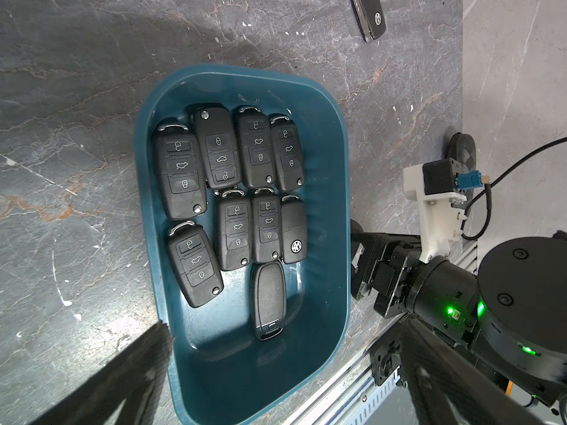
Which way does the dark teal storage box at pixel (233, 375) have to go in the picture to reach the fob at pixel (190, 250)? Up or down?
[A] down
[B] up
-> B
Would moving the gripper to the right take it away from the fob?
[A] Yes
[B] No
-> A
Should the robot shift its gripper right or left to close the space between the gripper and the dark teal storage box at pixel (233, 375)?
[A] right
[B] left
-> B
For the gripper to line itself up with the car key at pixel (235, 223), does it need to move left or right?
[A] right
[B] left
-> B
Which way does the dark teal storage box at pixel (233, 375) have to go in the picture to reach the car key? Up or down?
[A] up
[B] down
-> A
